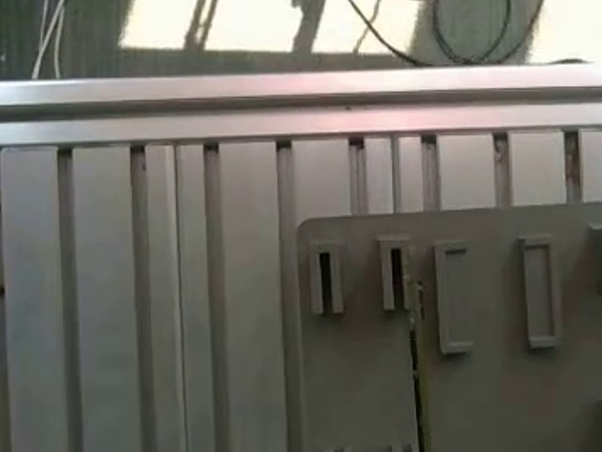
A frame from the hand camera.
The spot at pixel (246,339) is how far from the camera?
About 37.1 cm.

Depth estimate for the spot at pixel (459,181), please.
Depth: 36.2 cm.

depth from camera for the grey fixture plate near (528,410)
Around 34.6 cm.

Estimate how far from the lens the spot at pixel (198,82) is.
37.9 cm from the camera.

